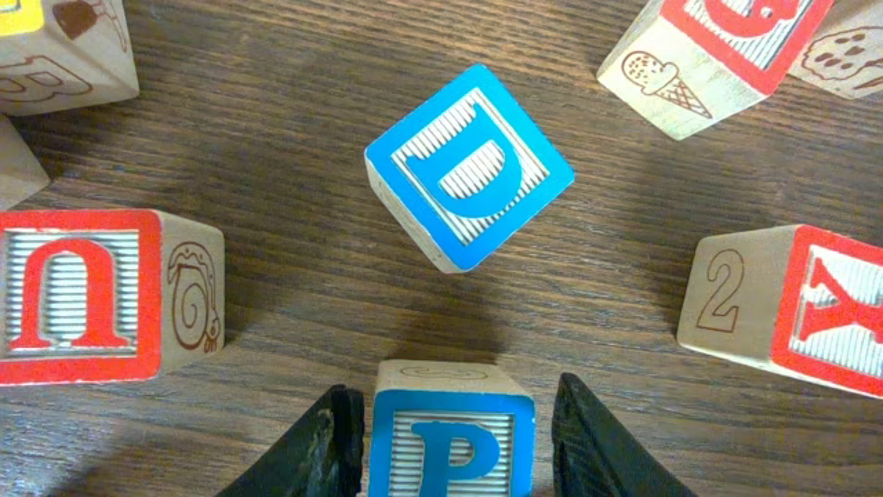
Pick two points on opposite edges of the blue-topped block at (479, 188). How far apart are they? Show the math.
Actual size ≈ 3.0 cm
Opposite edges: (416, 111), (515, 231)
Size in the image = √((515 - 416)² + (231 - 111)²) = 156 px
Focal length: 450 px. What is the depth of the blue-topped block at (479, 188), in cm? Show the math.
Depth = focal length · actual size / size in the image = 450 · 3.0 / 156 = 8.7 cm
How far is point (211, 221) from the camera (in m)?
0.110
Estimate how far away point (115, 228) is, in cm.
7.9
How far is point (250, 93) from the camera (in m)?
0.113
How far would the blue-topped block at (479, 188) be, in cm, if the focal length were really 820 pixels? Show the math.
Depth = focal length · actual size / size in the image = 820 · 3.0 / 156 = 15.8 cm
